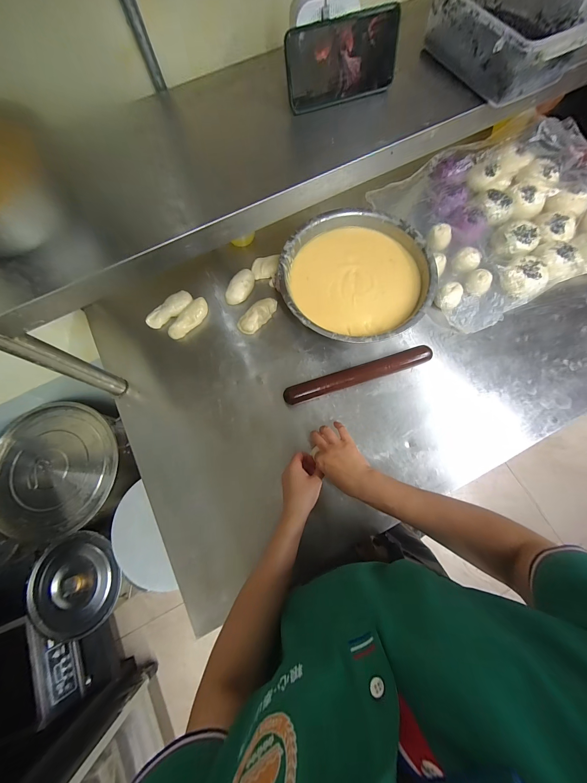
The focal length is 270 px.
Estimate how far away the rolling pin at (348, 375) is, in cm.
58.3
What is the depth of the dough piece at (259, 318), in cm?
63.5
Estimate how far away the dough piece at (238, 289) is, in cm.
65.4
